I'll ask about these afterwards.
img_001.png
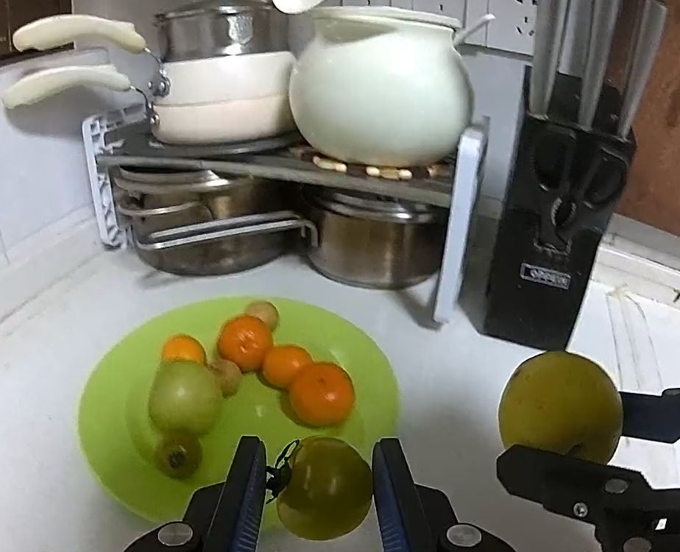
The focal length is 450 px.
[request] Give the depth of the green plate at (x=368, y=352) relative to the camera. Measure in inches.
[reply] About 13.1 in.
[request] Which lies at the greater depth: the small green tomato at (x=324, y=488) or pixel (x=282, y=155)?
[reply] Pixel (x=282, y=155).
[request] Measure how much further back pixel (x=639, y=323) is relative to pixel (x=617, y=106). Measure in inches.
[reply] About 6.7 in.
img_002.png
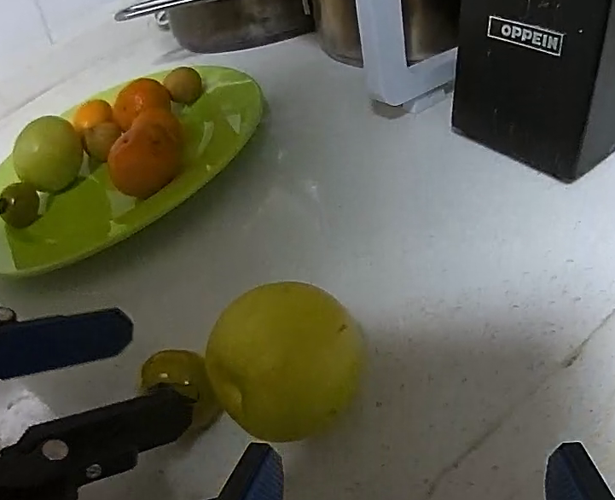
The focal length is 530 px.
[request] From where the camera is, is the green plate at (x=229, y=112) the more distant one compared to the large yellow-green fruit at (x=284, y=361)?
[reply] Yes.
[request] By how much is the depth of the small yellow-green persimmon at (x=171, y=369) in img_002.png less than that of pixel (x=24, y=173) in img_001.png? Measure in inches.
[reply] 8.5 in.
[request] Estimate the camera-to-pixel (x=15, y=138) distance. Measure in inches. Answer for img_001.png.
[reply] About 14.2 in.
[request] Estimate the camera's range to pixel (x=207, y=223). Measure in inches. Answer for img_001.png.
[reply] About 15.9 in.
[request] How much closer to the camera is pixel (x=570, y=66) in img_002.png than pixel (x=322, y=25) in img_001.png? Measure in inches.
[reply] 4.4 in.
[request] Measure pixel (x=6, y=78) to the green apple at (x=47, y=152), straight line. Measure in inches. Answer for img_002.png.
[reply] About 11.6 in.
